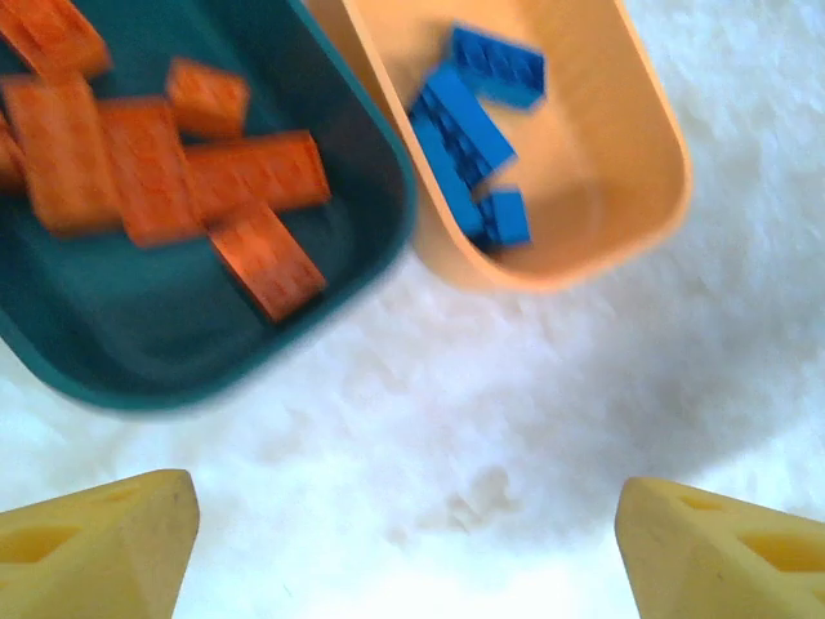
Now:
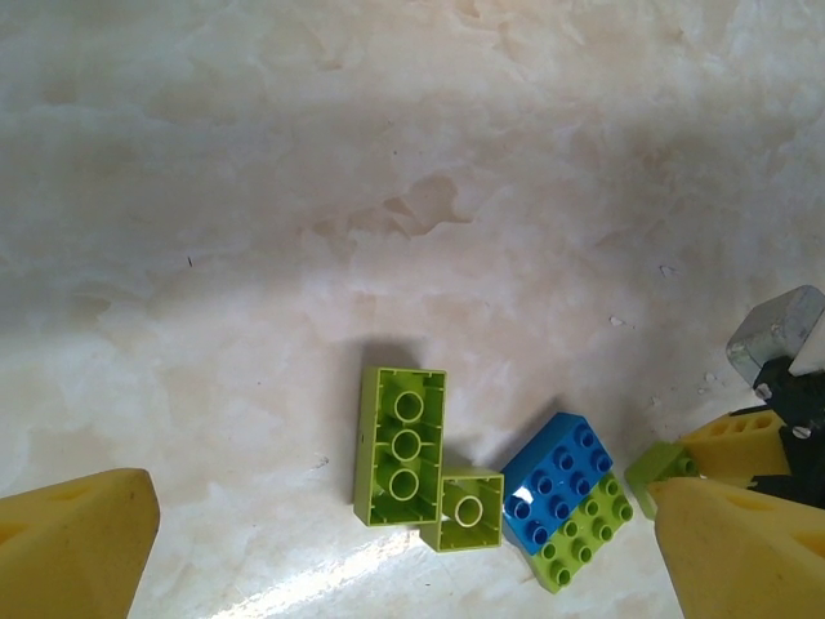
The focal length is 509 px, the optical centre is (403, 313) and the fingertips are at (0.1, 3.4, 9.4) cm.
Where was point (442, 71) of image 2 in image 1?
[492, 370]
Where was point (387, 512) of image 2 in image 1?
out of view
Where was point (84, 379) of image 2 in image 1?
out of view
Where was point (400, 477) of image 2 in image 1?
out of view
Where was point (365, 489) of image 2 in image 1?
out of view
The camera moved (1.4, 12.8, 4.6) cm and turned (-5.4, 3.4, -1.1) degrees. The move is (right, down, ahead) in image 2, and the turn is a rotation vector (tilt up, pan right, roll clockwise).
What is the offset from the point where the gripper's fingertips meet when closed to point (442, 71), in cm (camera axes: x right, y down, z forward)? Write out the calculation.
Match in image 1: (492, 370)
Lens distortion: small
With the camera's turn undone = (492, 370) rotated by (5.4, -3.4, 1.1) degrees = (460, 323)
Parallax in y = 323 − 71 = 252 px
Pixels from centre = 323 − 313 = 10 px
Depth = (focal length × move down − pixels from centre × move ahead) ÷ parallax = (509 × 12.8 − 10 × 4.6) ÷ 252 = (6515.2 − 46) ÷ 252 = 6469.2 ÷ 252 = 25.7 cm
Right of the camera = (x − centre x) × depth ÷ focal length = (442 − 403) × 25.7 ÷ 509 = 2.0 cm
Down from the camera = (y − centre y) × depth ÷ focal length = (71 − 313) × 25.7 ÷ 509 = -12.2 cm
Offset = (right, down, depth) − fingertips = (2.0, -12.2, 25.7) − (0.1, 3.4, 9.4) = (1.9, -15.6, 16.3) cm
Between the fingers? no
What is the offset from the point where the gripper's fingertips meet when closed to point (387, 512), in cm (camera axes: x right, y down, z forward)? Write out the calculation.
Match in image 1: out of view, so can't triangulate
Estimated depth ≈ 20.9 cm
Right of the camera = (x − centre x) × depth ÷ focal length = (387 − 403) × 20.9 ÷ 509 = -0.7 cm
Down from the camera = (y − centre y) × depth ÷ focal length = (512 − 313) × 20.9 ÷ 509 = 8.2 cm
Offset = (right, down, depth) − fingertips = (-0.7, 8.2, 20.9) − (0.1, 3.4, 9.4) = (-0.8, 4.8, 11.5) cm
Between the fingers? no
